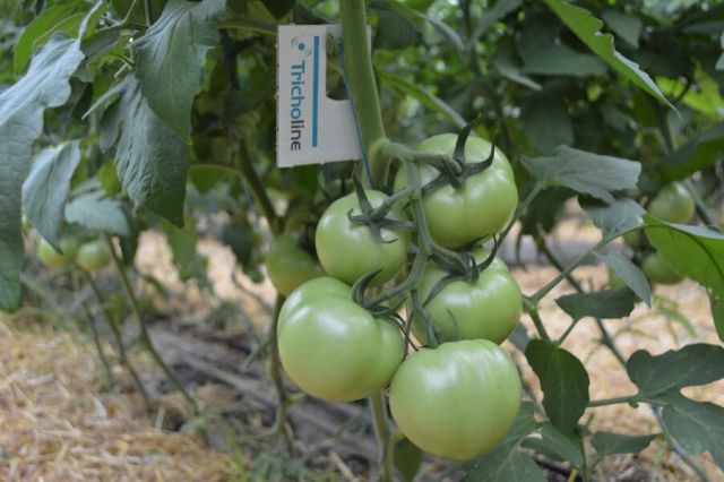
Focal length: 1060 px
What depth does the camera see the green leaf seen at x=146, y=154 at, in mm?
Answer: 616
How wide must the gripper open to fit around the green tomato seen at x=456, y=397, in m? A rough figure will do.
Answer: 0.07
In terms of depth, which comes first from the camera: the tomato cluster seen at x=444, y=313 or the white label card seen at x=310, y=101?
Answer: tomato cluster
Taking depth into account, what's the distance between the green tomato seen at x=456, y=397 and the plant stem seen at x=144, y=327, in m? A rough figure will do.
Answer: 0.63
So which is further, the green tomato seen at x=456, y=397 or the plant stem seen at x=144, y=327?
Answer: plant stem
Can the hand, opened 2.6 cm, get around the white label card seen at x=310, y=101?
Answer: No
